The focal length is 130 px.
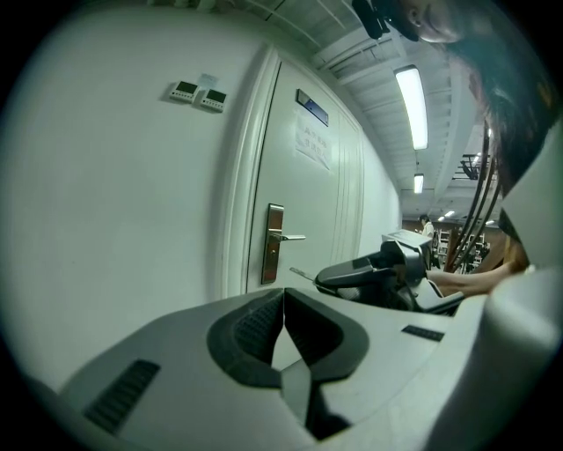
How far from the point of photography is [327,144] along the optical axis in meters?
0.715

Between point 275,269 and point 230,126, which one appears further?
point 275,269

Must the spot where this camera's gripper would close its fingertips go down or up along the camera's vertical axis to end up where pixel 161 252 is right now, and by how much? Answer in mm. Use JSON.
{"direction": "down", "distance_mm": 25}

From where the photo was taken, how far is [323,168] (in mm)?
700

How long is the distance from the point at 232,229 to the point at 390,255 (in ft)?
1.333

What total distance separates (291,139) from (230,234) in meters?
0.494

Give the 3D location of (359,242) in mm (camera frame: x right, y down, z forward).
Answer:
(649, 150, 1023)

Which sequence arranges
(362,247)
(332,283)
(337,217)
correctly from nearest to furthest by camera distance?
1. (332,283)
2. (337,217)
3. (362,247)

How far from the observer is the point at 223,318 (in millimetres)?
60

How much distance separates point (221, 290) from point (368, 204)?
140.3 centimetres

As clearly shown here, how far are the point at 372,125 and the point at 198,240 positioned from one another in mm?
2255

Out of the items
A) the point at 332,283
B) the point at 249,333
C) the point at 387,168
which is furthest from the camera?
the point at 387,168

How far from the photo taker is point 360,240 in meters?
1.025

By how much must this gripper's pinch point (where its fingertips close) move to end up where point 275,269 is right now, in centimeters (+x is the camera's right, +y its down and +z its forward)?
(-3.6, 13.3, 43.4)

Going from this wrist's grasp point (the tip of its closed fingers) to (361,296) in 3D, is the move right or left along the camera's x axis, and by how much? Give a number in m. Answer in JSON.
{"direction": "right", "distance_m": 0.100}

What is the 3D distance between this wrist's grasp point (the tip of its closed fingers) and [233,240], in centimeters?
35.2

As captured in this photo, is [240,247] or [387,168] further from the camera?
[387,168]

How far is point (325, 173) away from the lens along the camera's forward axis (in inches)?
28.02

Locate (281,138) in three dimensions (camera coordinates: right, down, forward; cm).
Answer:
(-0.5, -37.4, 51.6)

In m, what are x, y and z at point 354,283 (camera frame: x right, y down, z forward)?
(0.092, 0.074, 0.149)

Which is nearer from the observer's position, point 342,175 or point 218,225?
point 218,225

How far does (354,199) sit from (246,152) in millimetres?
886

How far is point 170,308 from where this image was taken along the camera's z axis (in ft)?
1.002

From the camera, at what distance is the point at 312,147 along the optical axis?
0.638 m

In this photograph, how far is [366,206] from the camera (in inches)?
46.06

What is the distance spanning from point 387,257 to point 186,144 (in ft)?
1.812

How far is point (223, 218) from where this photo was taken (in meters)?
0.401
